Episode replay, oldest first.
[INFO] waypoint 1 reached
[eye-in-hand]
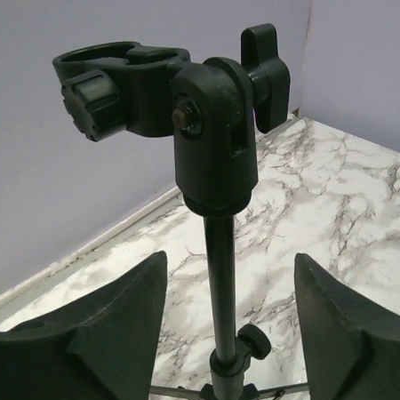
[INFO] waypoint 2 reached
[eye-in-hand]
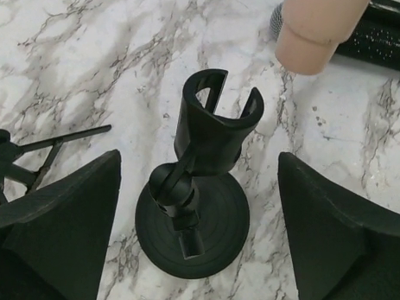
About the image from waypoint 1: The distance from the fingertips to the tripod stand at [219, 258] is 2.6cm.
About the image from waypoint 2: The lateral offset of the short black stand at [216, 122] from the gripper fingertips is 0.8cm right.
